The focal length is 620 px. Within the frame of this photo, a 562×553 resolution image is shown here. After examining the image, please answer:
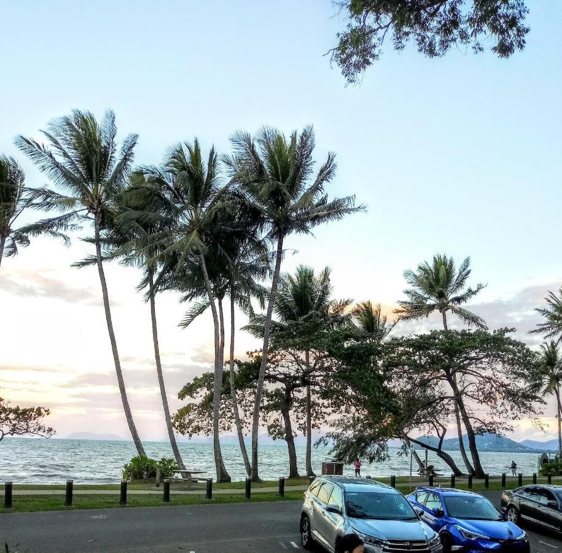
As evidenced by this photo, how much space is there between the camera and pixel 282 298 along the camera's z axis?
3991 cm

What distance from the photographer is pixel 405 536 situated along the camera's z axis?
36.7 ft

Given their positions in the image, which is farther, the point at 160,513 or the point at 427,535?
the point at 160,513

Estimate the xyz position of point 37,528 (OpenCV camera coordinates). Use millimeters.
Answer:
(-5757, 5953, 14680)

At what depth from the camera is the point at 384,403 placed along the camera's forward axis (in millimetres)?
33656

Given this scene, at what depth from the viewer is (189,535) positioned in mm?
14570

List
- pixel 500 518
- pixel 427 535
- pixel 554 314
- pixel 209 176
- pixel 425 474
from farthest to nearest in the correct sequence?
pixel 554 314 > pixel 425 474 > pixel 209 176 > pixel 500 518 > pixel 427 535

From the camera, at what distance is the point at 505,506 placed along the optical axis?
18906mm

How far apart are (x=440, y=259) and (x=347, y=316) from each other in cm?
888

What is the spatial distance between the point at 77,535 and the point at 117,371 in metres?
17.3

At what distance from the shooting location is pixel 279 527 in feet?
53.5

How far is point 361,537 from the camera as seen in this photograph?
11094mm

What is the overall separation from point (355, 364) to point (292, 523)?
1776cm

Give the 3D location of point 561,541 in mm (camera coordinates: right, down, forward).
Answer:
(7376, 6948, 16297)

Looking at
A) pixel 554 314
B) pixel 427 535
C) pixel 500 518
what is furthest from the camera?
pixel 554 314

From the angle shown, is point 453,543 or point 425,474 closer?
point 453,543

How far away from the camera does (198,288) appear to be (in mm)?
35094

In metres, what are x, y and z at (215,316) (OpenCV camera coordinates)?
(-3.36, 2.08, 32.03)

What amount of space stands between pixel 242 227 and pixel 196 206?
121 inches

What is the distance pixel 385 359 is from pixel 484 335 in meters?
5.83

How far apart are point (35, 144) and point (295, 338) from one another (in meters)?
17.1

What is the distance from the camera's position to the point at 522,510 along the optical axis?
1791 cm

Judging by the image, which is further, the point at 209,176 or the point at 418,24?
the point at 209,176
